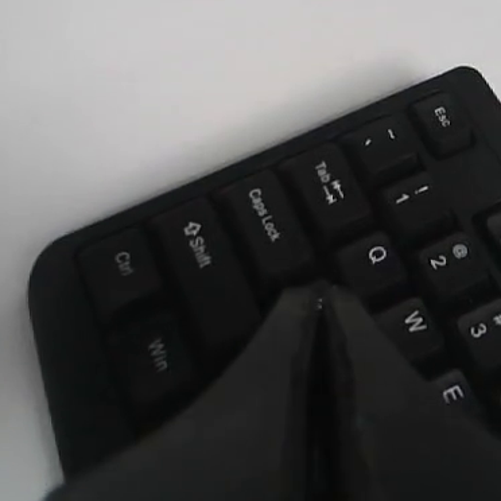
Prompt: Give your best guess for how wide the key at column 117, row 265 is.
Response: Around 0.017 m.

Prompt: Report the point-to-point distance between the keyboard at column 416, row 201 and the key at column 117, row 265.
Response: Around 0.080 m.

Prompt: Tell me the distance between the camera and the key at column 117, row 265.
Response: Around 0.170 m.

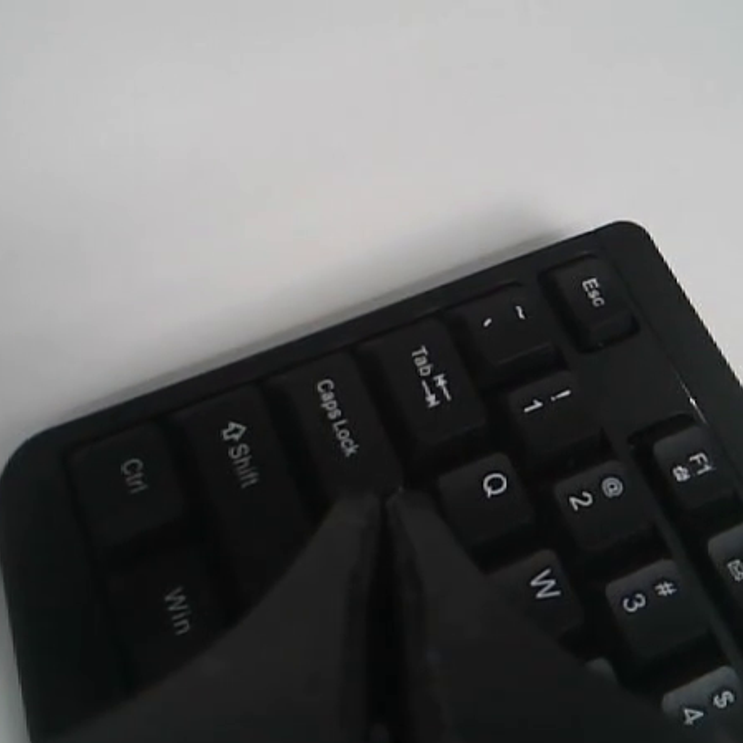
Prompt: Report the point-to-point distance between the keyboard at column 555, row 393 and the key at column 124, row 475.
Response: Around 0.081 m.

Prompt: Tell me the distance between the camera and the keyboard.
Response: Around 0.155 m.

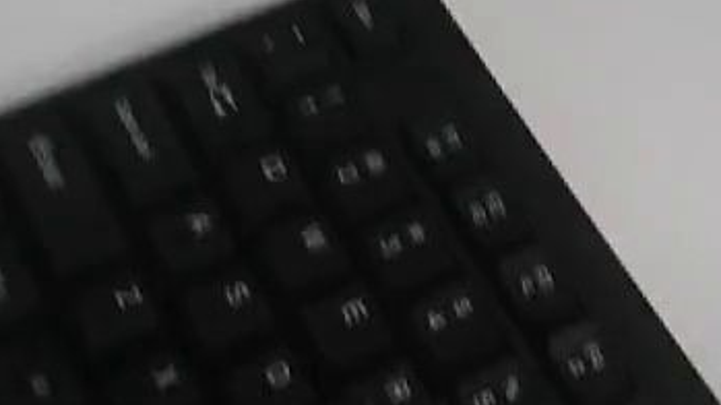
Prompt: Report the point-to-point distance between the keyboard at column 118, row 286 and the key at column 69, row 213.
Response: Around 0.019 m.

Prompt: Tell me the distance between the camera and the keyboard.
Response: Around 0.201 m.

